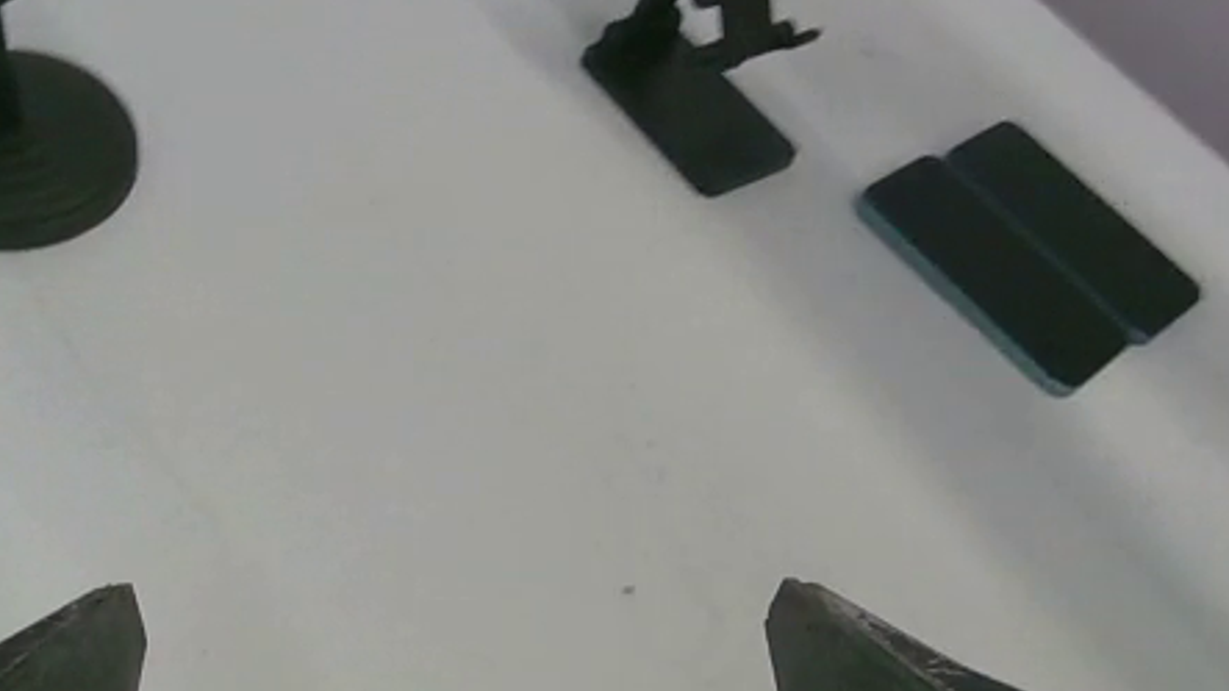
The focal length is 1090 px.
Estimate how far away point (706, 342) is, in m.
0.51
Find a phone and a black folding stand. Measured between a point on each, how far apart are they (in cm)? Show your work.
Phone: at (961, 242), depth ≈ 56.4 cm
Black folding stand: at (669, 87), depth ≈ 58.5 cm
Offset in the image plane ≈ 17.3 cm
Depth offset = 58.5 - 56.4 = 2.1 cm
Distance = sqrt(offset in the image plane^2 + depth offset^2) = sqrt(17.3^2 + 2.1^2) = 17.4 cm
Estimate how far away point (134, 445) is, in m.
0.42
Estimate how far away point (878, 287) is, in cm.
54.8
